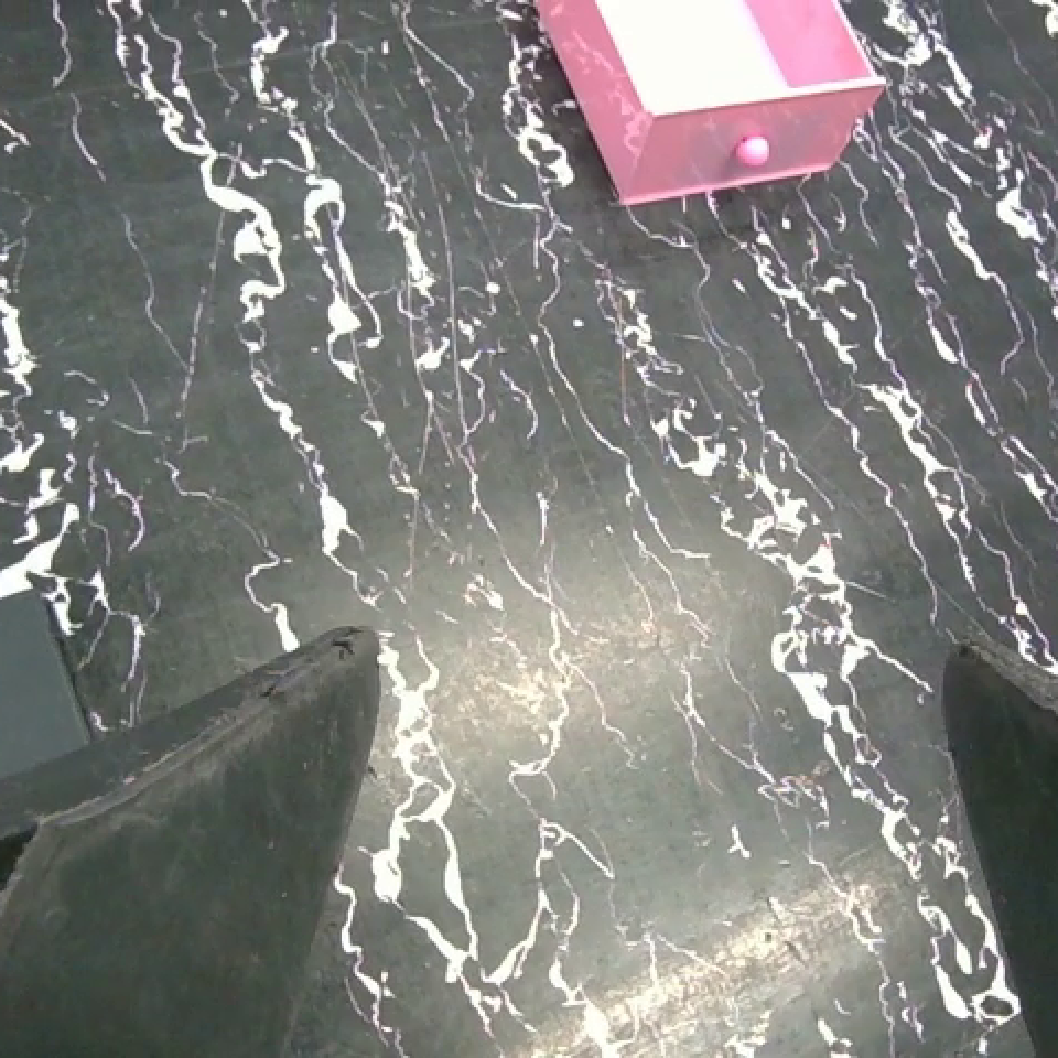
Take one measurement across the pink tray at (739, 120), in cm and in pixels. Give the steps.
True size ≈ 17.0 cm
Edges: (580, 102), (873, 102)
Size in pixels = 873 - 580 = 293 px
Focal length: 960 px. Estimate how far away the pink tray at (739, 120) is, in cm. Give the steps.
Depth = focal length × true size / size in pixels = 960 × 17.0 / 293 = 55.7 cm
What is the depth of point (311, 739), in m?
0.122
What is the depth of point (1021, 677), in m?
0.121
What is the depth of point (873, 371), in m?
0.565
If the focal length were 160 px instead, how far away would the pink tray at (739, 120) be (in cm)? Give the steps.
Depth = focal length × true size / size in pixels = 160 × 17.0 / 293 = 9.3 cm
